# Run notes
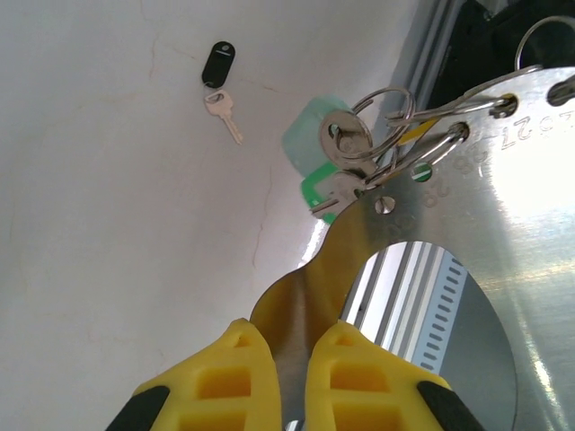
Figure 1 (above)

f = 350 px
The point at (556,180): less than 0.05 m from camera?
no

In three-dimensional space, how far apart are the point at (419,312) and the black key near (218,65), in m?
0.324

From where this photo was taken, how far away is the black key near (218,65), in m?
0.327

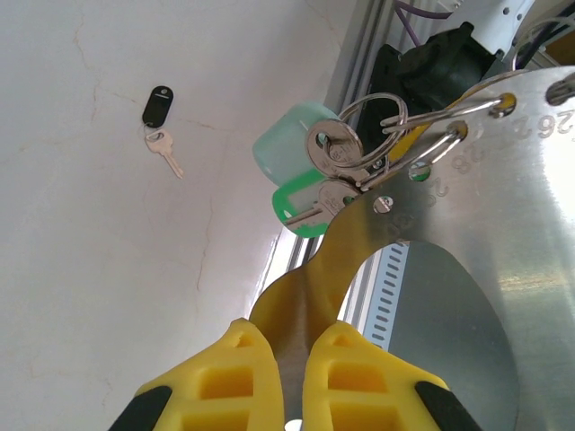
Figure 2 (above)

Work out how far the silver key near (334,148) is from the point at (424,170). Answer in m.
0.030

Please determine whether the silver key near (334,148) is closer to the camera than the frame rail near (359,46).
yes

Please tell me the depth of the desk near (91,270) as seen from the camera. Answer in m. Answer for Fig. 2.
0.311

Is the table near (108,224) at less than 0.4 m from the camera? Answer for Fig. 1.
yes

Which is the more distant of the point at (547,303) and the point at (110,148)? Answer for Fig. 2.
point at (110,148)

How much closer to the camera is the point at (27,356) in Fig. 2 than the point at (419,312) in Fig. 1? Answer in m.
0.100

